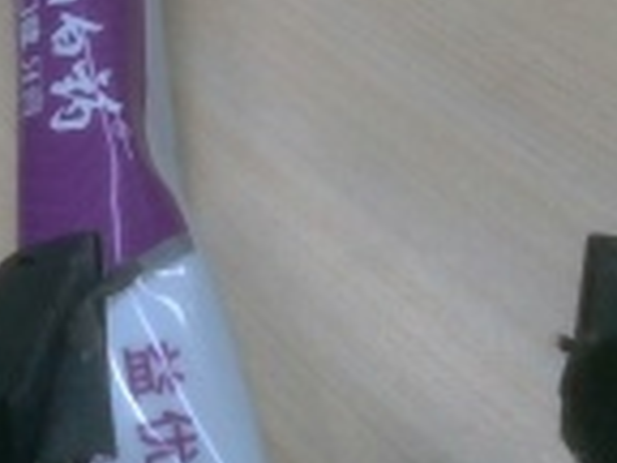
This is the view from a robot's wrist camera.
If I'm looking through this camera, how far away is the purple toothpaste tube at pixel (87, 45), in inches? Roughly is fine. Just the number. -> 6
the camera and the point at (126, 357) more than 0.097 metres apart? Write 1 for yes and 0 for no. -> 1
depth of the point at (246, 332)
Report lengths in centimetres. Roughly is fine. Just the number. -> 16
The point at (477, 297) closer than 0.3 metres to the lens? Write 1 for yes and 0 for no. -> 1
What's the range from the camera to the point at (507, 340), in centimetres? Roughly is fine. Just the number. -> 15
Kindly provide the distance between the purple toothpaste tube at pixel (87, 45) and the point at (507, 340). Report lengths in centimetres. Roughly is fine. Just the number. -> 9
